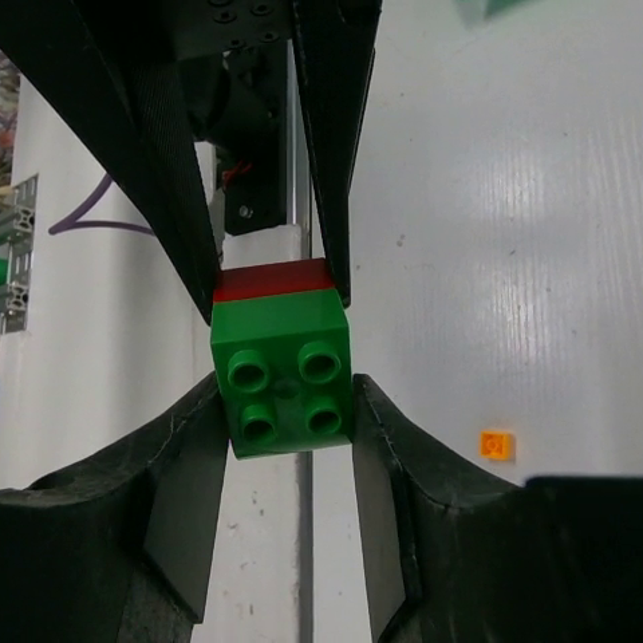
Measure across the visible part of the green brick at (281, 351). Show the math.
Real span ≈ 4.1 cm
Endpoints: (274, 296), (294, 452)
Span in pixels = √((294 − 274)² + (452 − 296)²) = 157 px
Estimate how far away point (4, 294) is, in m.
0.756
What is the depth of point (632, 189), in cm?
30.2
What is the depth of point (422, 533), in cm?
5.0
